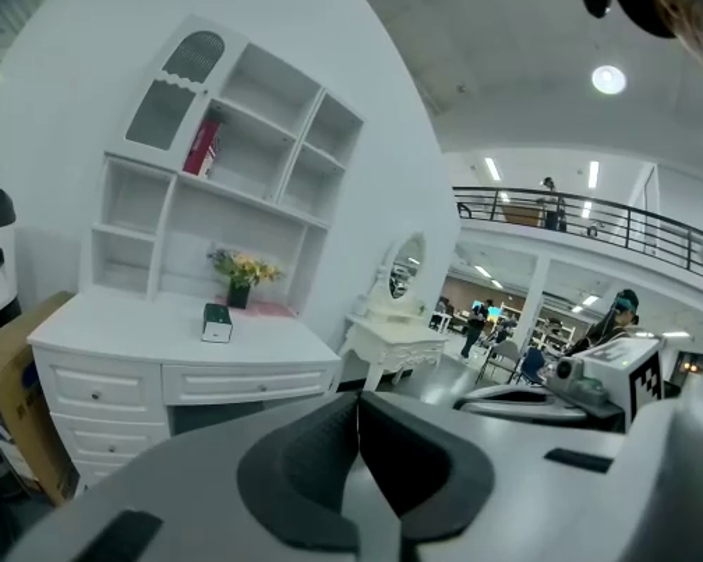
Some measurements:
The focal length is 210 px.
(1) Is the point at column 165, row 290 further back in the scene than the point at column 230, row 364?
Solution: yep
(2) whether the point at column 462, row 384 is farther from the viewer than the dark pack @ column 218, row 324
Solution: yep
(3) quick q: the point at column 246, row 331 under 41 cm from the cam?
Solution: nope
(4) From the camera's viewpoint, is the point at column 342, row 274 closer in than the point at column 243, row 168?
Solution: nope
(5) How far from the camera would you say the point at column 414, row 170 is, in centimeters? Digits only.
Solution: 167.4
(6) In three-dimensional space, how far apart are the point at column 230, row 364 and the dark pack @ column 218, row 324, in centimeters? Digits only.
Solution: 14.1
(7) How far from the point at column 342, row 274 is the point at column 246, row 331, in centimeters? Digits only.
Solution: 81.5
